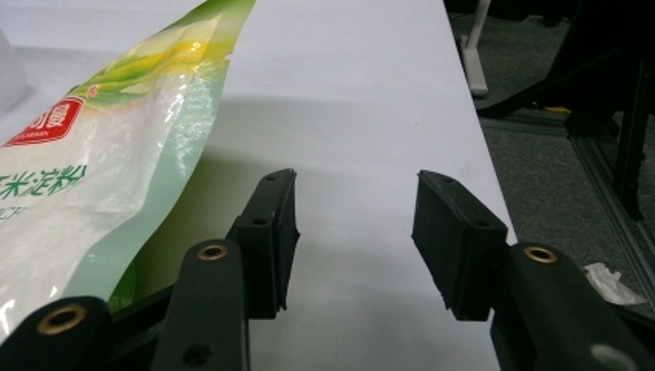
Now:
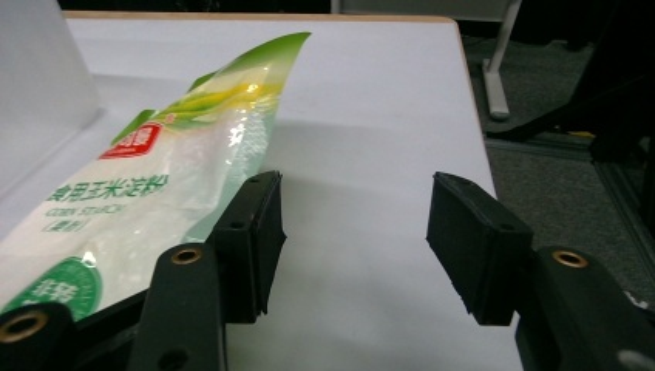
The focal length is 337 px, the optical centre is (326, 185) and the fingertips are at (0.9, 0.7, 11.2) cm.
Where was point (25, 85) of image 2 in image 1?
out of view
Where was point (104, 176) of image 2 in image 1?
[7, 169]
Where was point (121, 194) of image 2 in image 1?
[24, 192]
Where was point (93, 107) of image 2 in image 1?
[18, 85]
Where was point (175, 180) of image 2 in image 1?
[94, 171]
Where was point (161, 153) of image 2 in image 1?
[80, 137]
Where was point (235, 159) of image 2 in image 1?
[169, 141]
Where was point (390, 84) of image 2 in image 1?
[370, 53]
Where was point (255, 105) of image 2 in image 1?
[198, 69]
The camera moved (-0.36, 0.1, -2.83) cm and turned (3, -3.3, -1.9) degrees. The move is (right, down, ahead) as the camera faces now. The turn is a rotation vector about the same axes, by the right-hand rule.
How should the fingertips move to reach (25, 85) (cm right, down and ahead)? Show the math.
In image 1: out of view, so can't triangulate
Depth by eye ≈ 20.0 cm
Right of the camera ≈ -18.1 cm
Down from the camera ≈ -6.0 cm
Offset = (right, down, depth) − fingertips = (-18.1, -6.0, 20.0) − (0.9, 0.7, 11.2) = (-19.0, -6.7, 8.8) cm
Between the fingers? no
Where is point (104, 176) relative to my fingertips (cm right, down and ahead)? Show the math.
In image 1: (7, 169)
Lens distortion: small
Corrected for the turn = (7, 169) rotated by (-3, 3.3, 1.9) degrees = (43, 177)
Parallax in x = 43 − 104 = -61 px
Pixels from centre = 43 − 326 = -283 px
Depth = (focal length × move right − pixels from centre × move ahead) ÷ parallax = (337 × (-0.36) − (-283) × (-2.83)) ÷ (-61) = (-121.32 − 800.89) ÷ (-61) = -922.21 ÷ (-61) = 15.1 cm
Right of the camera ≈ -10.1 cm
Down from the camera ≈ -0.4 cm
Offset = (right, down, depth) − fingertips = (-10.1, -0.4, 15.1) − (0.9, 0.7, 11.2) = (-11.0, -1.1, 3.9) cm
Between the fingers? no
